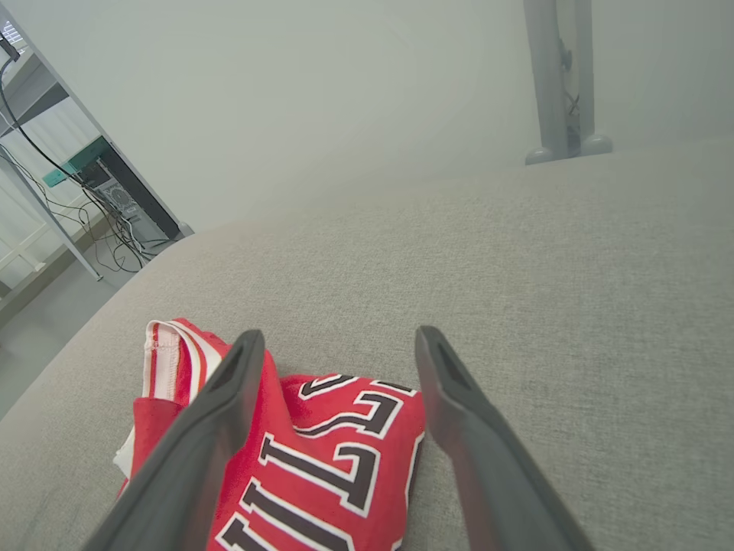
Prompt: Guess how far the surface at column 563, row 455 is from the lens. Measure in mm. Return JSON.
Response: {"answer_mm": 145}

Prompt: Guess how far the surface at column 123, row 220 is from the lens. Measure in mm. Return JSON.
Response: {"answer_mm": 1469}

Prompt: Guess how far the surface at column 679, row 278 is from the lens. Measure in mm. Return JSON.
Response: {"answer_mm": 180}

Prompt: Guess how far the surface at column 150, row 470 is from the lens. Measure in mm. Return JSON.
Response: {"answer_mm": 59}

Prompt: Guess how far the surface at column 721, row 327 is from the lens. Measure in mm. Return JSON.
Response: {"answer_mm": 155}

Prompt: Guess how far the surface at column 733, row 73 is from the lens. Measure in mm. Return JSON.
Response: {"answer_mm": 459}

